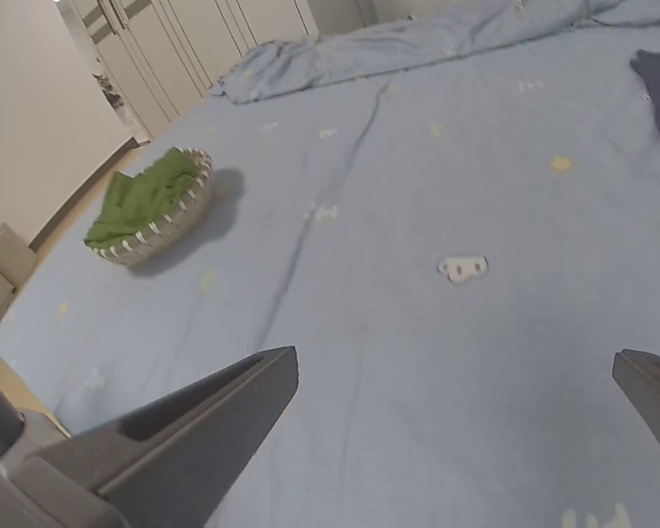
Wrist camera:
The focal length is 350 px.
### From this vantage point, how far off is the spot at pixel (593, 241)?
0.275 m

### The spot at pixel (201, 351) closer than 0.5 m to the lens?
yes

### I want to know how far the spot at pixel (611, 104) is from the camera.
0.370 m

